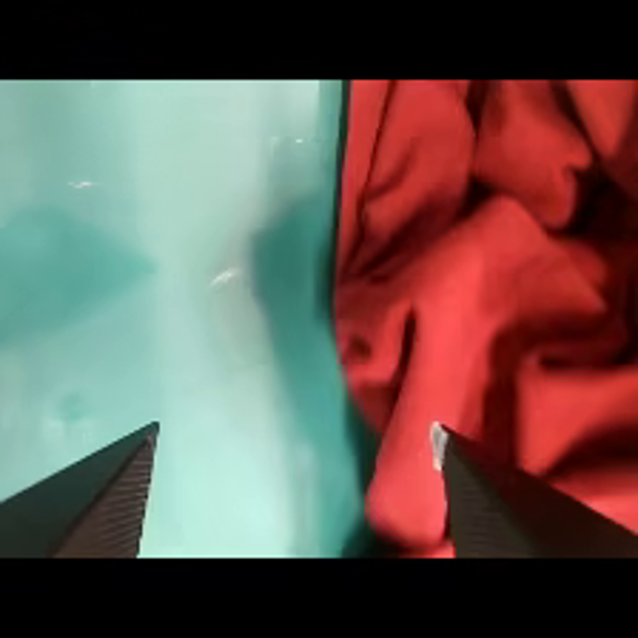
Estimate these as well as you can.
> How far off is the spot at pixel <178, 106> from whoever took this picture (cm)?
19.5 cm.
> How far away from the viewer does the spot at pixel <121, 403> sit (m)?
0.212 m.
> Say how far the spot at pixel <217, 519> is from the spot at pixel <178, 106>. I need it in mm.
142 mm.
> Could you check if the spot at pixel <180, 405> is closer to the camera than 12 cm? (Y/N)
N.
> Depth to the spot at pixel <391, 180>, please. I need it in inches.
9.3 in.
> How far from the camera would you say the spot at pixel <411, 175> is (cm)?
23.6 cm.
